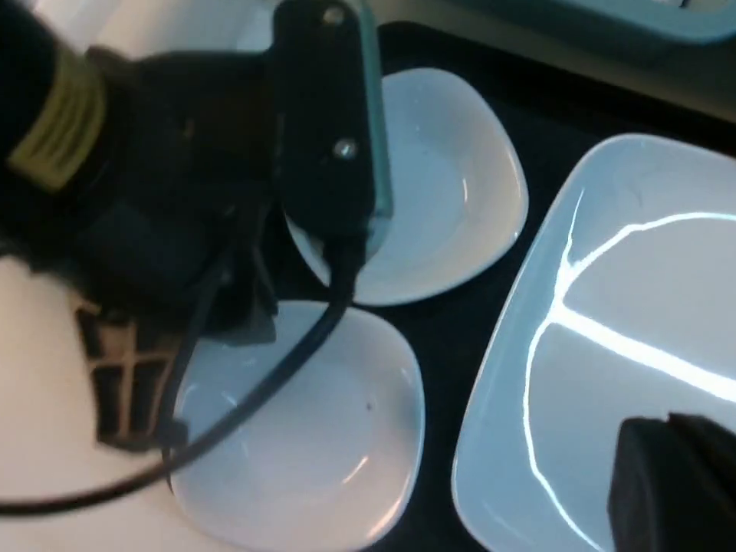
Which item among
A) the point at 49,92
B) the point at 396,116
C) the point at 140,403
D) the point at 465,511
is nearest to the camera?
the point at 49,92

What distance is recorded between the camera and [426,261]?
387 mm

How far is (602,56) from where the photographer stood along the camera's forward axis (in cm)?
38.1

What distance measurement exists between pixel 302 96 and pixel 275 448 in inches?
9.22

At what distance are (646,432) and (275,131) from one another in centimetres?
13.6

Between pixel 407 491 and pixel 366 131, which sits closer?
pixel 366 131

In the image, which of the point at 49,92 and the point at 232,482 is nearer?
the point at 49,92

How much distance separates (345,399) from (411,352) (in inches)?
1.84

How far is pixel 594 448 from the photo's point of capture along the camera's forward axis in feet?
1.137

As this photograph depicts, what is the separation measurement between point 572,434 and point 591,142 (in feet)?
0.531

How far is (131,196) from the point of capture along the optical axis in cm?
19.9

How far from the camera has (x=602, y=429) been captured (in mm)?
348

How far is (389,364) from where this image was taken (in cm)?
37.1

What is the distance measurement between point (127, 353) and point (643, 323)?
0.254 metres

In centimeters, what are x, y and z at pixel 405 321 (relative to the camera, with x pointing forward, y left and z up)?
(38.3, -2.1, -2.5)

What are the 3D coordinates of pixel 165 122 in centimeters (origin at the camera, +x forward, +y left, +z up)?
(20.6, 5.8, 4.4)

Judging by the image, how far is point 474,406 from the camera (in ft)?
1.188

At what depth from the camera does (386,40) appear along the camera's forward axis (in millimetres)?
425

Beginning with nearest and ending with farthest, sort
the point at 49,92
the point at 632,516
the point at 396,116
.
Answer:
the point at 632,516, the point at 49,92, the point at 396,116

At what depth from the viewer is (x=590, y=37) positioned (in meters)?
0.360

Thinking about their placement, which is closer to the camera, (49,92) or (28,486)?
(49,92)

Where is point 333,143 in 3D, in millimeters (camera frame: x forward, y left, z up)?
(194, 9, 37)
